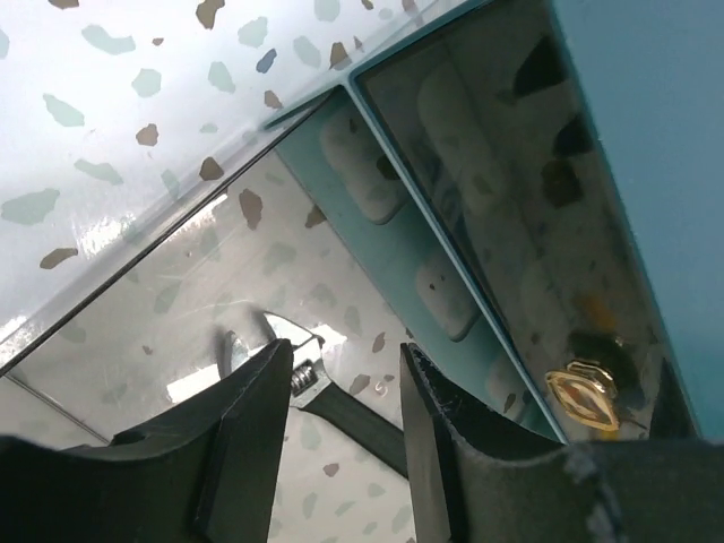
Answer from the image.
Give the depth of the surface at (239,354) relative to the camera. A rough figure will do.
Roughly 23 centimeters
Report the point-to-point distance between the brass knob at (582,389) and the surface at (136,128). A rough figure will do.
Roughly 23 centimeters
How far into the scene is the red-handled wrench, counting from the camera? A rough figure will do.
This image doesn't seem to have a red-handled wrench in it.
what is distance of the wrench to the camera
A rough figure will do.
Roughly 26 centimeters
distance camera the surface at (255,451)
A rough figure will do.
Roughly 10 centimeters
